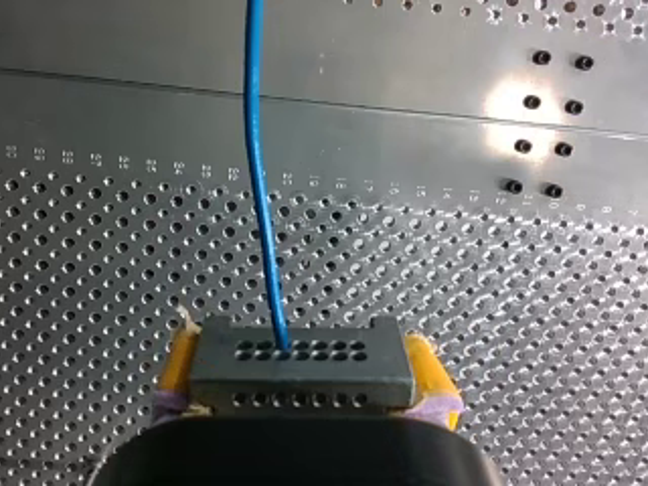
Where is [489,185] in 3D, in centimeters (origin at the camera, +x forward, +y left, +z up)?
(45.9, -12.1, 4.2)

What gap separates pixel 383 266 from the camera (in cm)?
47.4

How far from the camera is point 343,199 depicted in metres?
0.46

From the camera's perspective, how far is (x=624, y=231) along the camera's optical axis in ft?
1.56

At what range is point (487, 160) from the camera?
17.84 inches

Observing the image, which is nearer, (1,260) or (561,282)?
(1,260)

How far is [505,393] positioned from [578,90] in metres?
0.24

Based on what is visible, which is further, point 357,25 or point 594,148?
point 594,148

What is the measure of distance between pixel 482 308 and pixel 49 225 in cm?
33.9

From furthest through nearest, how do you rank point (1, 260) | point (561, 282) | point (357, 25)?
1. point (561, 282)
2. point (1, 260)
3. point (357, 25)

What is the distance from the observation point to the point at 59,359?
0.48 meters

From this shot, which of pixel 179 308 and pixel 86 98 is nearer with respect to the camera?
pixel 86 98

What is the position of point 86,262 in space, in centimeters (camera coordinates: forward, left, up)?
(45.7, 18.1, -1.5)

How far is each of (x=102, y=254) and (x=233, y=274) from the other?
10.1 centimetres

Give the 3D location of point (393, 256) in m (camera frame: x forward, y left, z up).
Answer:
(0.470, -0.053, -0.010)

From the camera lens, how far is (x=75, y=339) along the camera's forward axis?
475 millimetres

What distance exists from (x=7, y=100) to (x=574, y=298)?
447 millimetres

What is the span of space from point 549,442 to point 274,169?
0.33 m

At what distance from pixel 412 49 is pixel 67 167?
258 mm

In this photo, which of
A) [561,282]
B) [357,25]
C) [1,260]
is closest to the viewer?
[357,25]

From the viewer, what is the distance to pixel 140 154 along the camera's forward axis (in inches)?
17.23

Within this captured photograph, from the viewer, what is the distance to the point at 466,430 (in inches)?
20.41

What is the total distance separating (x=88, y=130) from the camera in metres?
0.43
